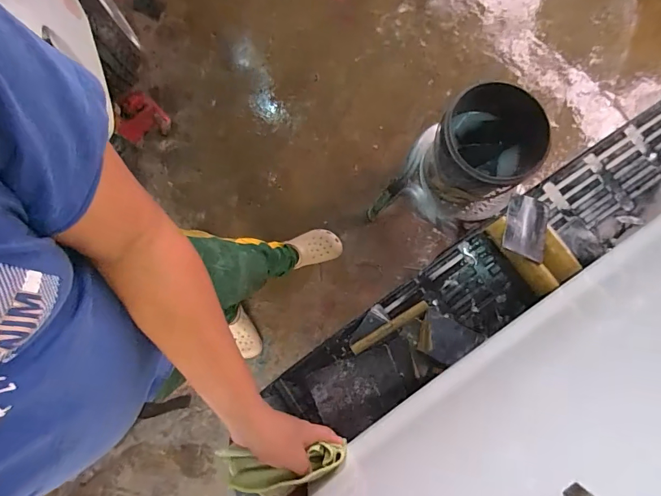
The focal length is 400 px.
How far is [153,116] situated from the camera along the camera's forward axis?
5.043 feet

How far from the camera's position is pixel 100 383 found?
36.7cm

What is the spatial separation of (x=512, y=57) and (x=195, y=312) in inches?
71.16

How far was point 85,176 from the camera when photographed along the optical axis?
27.2 centimetres

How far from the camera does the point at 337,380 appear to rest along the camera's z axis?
654 millimetres

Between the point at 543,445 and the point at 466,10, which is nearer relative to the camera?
the point at 543,445

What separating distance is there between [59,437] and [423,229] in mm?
1344

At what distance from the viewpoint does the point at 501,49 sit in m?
1.71

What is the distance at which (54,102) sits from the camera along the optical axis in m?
0.24

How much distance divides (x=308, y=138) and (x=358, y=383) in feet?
3.82

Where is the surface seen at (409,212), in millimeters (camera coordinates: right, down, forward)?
(304, -138, 1533)

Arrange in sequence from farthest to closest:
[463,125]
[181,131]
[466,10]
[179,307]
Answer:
[466,10], [181,131], [463,125], [179,307]

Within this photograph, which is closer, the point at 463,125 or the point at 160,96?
the point at 463,125

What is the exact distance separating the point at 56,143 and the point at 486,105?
933mm

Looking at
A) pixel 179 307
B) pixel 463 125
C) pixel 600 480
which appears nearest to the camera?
pixel 179 307

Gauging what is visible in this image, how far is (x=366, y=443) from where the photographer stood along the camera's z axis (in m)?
0.57

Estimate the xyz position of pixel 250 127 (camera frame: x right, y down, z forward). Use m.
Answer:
(-0.319, -0.481, 1.593)

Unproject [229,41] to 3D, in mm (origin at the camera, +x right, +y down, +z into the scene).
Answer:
(-406, -827, 1601)

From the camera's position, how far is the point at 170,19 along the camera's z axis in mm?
1642

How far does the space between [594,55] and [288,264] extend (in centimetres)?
155.5

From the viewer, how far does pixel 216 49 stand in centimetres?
160.2

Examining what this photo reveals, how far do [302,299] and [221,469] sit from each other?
632mm

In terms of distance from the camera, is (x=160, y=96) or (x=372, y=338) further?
(x=160, y=96)
